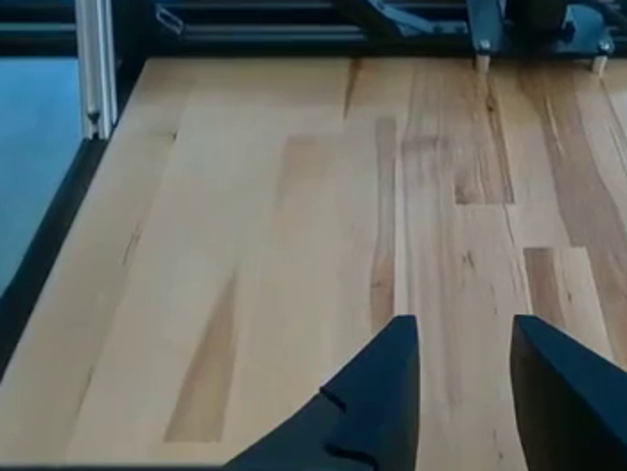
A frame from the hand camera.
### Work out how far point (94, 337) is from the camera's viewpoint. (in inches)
15.0in

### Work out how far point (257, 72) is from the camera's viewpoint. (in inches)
21.1in

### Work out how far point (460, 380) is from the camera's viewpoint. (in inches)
12.9in

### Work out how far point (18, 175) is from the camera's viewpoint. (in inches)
19.0in

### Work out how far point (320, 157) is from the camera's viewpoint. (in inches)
18.1in

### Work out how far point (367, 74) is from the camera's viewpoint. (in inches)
20.5in

